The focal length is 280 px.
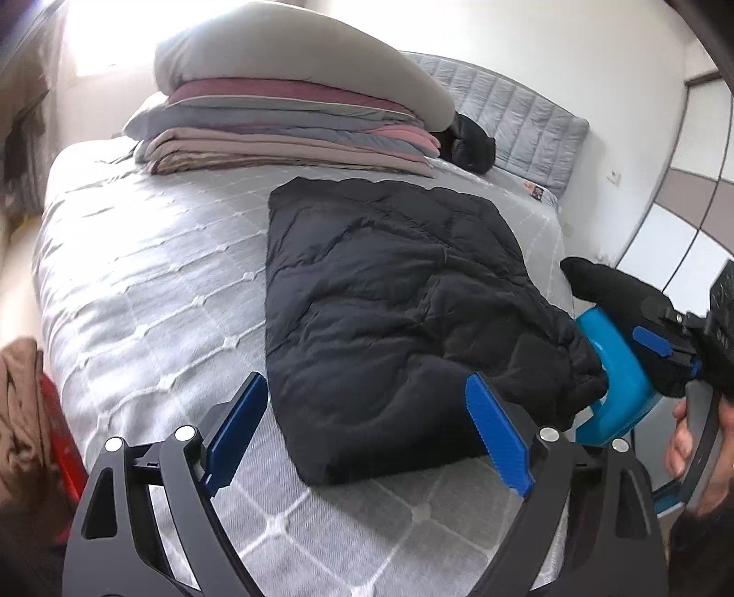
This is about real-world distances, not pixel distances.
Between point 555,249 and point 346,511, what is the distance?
869mm

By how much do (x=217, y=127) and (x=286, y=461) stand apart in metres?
0.71

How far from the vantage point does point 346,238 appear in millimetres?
230

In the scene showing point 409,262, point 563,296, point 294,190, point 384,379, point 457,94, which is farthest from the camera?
point 457,94

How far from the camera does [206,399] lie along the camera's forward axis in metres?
0.18

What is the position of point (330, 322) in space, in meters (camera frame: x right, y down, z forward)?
(-0.022, 0.016, 0.180)

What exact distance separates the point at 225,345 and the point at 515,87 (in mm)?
1927

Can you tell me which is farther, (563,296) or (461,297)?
(563,296)

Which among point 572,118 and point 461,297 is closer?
point 461,297

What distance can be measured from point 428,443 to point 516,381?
0.07 meters

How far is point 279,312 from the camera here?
20.5 centimetres

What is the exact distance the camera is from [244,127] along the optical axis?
559 millimetres

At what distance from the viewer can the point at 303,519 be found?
0.14 m

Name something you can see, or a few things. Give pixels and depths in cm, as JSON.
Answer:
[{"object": "grey quilted bed", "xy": [152, 285], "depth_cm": 26.4}, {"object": "folded black puffer jacket", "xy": [394, 322], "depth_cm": 17.5}]

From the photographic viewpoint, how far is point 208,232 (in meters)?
0.37

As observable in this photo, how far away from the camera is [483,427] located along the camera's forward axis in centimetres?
8.9

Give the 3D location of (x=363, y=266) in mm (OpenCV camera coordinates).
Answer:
(-1, -23, 204)

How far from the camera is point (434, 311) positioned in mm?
184
